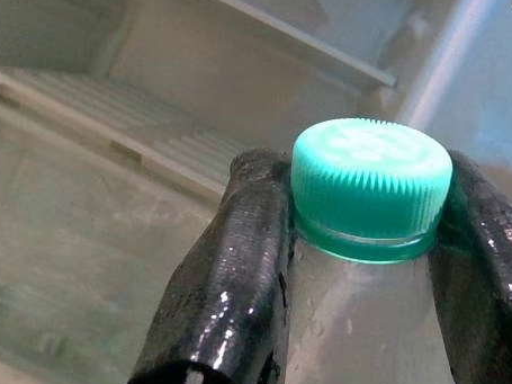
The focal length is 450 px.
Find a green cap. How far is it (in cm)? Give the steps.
Pixel: (370, 181)
Endpoints: (291, 179), (443, 203)
Span in pixels = sqrt((443 - 291)**2 + (203 - 179)**2) = 154 px
True span ~ 2.7 cm
Depth = focal length * true span / span in pixels = 450 * 2.7 / 154 = 7.9 cm
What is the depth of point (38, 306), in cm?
41.5
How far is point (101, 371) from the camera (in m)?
0.417
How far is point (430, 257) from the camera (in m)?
0.085
